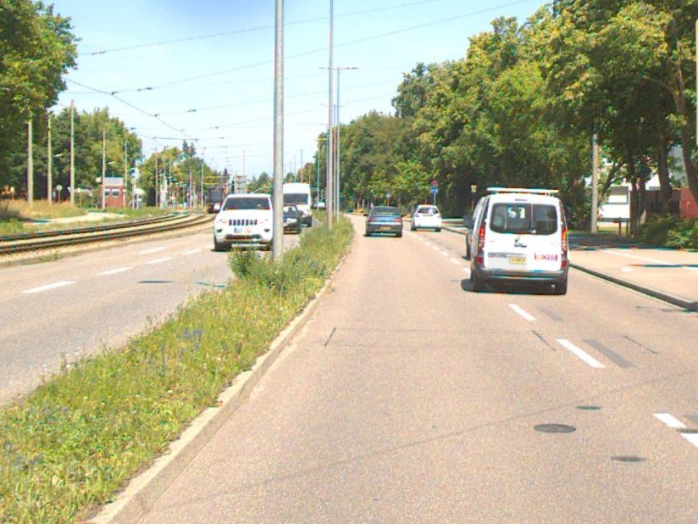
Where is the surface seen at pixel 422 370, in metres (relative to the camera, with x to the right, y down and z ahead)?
(0.66, 0.94, 12.37)

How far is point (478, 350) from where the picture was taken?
46.8 feet

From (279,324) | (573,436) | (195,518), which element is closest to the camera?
(195,518)

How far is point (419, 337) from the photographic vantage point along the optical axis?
1537cm

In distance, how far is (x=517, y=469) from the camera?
25.5ft

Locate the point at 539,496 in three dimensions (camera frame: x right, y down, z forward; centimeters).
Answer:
(98, 115, 706)

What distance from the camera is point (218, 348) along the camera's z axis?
39.4 ft

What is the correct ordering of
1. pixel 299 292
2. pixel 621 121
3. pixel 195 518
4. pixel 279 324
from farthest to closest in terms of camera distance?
pixel 621 121 → pixel 299 292 → pixel 279 324 → pixel 195 518

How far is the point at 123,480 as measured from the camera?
22.5 ft

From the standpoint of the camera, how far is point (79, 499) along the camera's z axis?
625cm

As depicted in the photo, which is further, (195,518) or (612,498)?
(612,498)

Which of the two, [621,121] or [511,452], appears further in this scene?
[621,121]

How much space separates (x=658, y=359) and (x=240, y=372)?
15.5 feet

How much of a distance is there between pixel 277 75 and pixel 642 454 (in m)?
14.0

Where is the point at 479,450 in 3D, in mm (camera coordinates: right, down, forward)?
(798, 1095, 8356)

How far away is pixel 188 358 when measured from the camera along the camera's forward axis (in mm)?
11740

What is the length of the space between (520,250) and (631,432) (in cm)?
1514

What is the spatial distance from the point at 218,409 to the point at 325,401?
4.55 feet

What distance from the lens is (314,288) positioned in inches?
843

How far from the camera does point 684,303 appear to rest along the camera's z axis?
22343mm

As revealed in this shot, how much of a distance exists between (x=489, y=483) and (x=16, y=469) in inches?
96.6

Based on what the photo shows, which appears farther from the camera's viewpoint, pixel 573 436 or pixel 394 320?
pixel 394 320

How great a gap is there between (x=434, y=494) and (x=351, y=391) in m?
3.94
